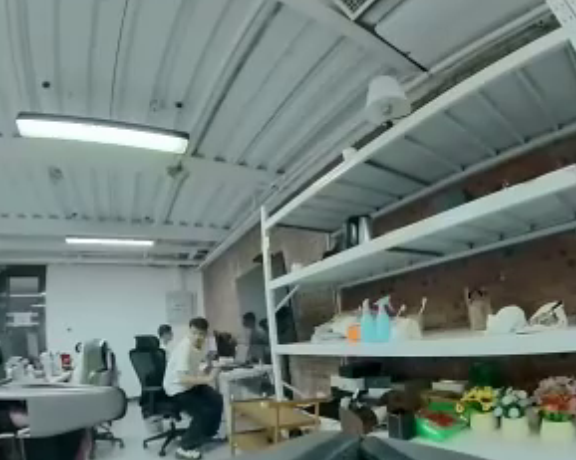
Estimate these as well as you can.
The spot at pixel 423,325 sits 158 cm from the camera.
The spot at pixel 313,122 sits 268 cm from the camera.
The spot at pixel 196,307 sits 579 cm from the camera.
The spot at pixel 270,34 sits 182 cm from the camera.
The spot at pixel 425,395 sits 123 cm from the camera.
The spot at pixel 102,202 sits 381 cm from the camera.
